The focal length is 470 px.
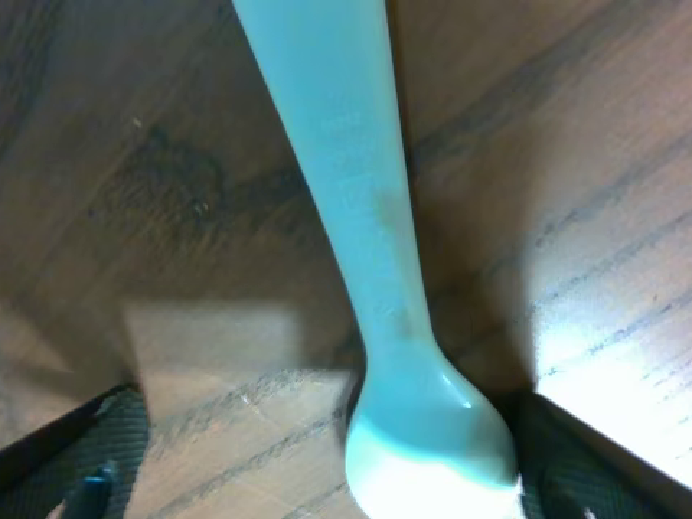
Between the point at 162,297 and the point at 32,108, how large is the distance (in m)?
0.037

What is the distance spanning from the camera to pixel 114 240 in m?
0.078

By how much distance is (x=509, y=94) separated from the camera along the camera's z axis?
0.070 metres

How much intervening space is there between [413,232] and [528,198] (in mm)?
20

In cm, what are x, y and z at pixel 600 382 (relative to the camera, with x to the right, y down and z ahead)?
(5.0, 2.4, 9.4)

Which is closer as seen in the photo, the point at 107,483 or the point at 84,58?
the point at 84,58

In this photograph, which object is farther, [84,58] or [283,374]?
[283,374]

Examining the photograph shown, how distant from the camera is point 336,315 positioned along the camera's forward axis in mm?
86

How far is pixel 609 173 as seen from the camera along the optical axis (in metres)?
0.076

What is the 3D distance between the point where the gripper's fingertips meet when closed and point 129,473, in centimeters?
4.3

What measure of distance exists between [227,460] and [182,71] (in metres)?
0.079

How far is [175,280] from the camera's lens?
8.2cm

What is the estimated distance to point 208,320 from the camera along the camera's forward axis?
3.37 inches

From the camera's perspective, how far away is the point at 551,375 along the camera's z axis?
93 millimetres

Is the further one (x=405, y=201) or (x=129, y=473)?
(x=129, y=473)

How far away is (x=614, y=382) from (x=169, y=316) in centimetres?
8.7

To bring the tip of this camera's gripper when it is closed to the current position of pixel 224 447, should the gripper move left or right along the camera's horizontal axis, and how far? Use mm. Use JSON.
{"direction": "left", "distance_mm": 21}

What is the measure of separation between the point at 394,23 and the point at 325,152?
0.020 m

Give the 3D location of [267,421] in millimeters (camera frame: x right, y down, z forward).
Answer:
(-16, 34, 97)

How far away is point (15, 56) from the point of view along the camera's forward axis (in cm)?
6.6

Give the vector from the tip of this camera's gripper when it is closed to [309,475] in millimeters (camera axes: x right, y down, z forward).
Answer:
(-3, 13, 9)

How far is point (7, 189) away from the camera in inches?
2.92

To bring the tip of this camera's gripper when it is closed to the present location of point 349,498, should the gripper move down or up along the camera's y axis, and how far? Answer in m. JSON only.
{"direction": "down", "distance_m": 0.020}

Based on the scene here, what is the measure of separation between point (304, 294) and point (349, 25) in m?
0.044

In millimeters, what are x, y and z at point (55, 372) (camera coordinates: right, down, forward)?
(-58, 23, 90)
